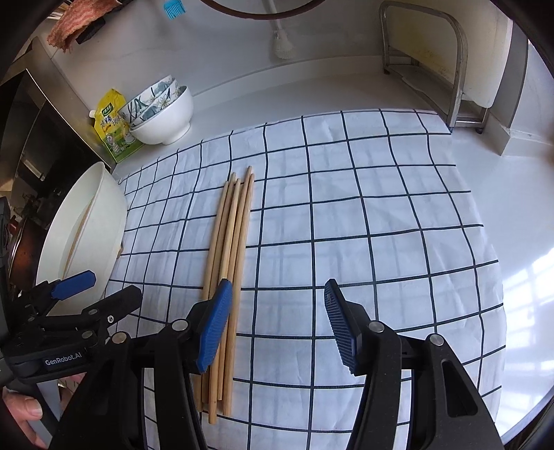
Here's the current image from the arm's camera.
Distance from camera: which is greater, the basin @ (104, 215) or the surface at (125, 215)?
I think the surface at (125, 215).
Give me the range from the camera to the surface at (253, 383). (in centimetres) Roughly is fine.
Approximately 13 cm.
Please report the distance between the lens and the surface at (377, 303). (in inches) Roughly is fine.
Looks like 5 in.
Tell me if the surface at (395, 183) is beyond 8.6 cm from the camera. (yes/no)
yes
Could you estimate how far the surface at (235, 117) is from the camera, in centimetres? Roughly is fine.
Somewhere near 32 cm.
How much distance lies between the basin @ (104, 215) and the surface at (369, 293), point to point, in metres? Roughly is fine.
Roughly 0.30 m.
